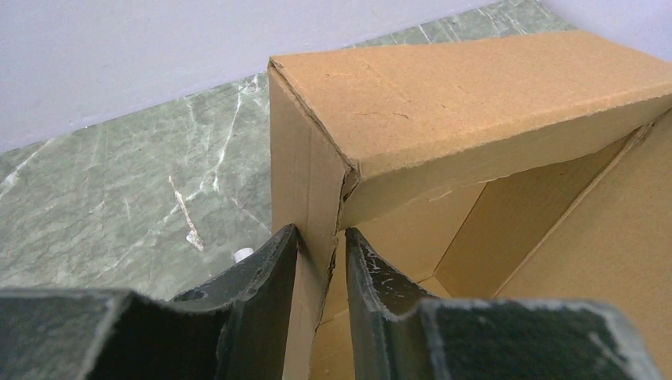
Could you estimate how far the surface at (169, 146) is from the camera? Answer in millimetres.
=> ~419 millimetres
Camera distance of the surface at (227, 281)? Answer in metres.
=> ~0.085 metres
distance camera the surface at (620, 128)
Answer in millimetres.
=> ~166 millimetres
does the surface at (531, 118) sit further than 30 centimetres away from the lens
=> nope
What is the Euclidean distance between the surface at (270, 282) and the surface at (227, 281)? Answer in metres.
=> ~0.011 metres
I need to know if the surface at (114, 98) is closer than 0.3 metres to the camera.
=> nope
